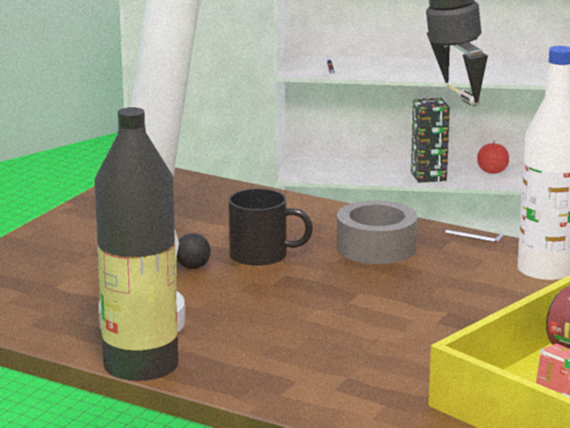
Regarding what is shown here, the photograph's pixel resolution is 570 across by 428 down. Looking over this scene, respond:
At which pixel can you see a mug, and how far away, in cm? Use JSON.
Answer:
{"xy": [262, 226], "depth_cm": 212.2}

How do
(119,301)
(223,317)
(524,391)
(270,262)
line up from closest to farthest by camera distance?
(524,391), (119,301), (223,317), (270,262)

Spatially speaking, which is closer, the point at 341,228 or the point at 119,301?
the point at 119,301

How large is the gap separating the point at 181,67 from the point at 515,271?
1.855 feet

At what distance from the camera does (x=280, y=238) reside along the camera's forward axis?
2.145 metres

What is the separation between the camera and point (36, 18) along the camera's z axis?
4.688 metres

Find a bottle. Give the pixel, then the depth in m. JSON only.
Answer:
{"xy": [136, 255], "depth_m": 1.787}

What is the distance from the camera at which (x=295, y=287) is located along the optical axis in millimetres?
2080

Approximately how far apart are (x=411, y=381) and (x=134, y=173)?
39.9 centimetres

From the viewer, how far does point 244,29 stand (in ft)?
11.942

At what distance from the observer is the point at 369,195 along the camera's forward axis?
404.2cm

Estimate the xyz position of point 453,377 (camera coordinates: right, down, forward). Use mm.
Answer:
(184, 178, 1753)

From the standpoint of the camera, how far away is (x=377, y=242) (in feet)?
7.006

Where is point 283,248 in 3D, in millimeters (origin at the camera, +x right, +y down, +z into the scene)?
(-2, 46, 2157)

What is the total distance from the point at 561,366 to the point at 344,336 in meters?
0.312

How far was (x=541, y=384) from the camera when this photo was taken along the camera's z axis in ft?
5.769

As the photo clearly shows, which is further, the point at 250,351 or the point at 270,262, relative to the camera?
the point at 270,262

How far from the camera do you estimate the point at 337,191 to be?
4.046 meters

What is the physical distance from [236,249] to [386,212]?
0.222 metres
